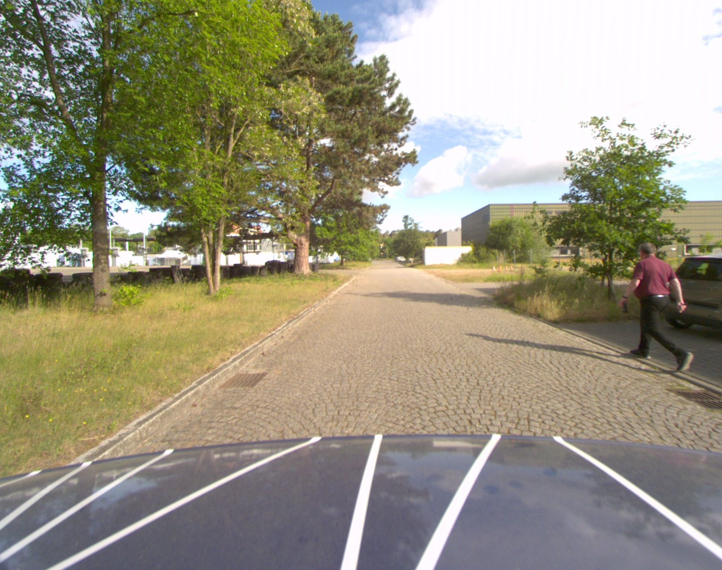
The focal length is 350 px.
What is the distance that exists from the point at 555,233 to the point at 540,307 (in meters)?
2.41

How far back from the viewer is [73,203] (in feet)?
26.5

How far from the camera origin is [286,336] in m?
7.80

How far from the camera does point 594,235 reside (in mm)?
8926

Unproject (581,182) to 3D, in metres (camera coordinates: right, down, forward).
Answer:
(6.79, -3.13, 10.15)

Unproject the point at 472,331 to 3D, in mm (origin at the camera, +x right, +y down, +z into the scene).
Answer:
(2543, 1031, 7803)

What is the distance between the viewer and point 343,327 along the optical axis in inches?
339

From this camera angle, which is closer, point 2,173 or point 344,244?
point 2,173

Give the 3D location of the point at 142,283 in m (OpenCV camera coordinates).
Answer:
(-8.46, -0.10, 14.16)

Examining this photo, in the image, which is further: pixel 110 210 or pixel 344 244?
pixel 344 244

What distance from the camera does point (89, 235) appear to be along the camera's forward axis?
8.98 meters

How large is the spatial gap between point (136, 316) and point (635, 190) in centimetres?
1272

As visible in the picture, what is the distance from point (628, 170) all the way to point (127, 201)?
12662 mm

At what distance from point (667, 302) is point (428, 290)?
11.7m

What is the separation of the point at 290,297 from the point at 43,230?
6363 millimetres

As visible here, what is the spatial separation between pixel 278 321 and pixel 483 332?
15.8 feet

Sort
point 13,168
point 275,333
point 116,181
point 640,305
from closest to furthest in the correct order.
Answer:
point 640,305
point 275,333
point 116,181
point 13,168

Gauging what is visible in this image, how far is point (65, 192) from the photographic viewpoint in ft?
26.4

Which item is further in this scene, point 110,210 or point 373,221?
point 373,221

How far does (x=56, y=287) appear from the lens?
37.1 feet

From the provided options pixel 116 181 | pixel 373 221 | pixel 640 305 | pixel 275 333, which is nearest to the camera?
pixel 640 305

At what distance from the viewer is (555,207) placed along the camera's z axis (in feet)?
190

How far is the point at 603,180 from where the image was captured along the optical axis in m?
8.70
